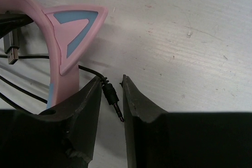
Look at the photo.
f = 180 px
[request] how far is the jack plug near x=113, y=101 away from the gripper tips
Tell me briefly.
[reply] 0.7 inches in a straight line.
